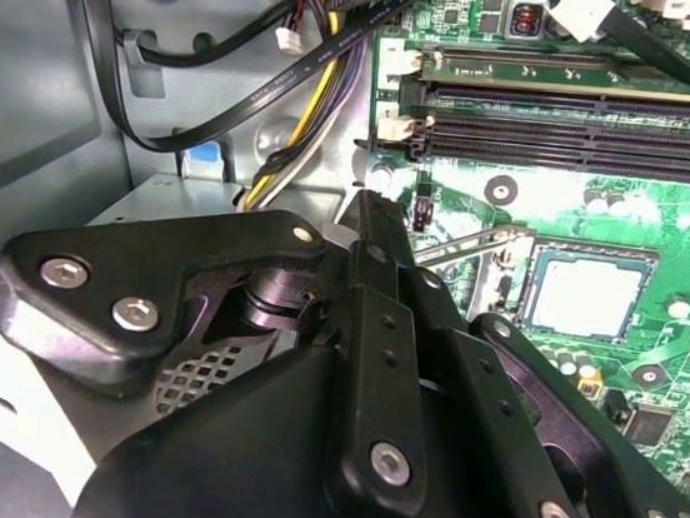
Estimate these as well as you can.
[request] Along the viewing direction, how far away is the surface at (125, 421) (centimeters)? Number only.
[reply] 6.6
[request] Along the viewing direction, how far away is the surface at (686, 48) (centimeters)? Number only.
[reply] 14.6
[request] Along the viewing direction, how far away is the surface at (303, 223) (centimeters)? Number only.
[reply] 11.7
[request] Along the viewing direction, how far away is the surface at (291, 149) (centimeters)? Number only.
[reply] 17.0
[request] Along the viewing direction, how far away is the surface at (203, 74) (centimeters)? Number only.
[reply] 19.0
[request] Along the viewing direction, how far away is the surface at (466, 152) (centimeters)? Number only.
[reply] 17.0
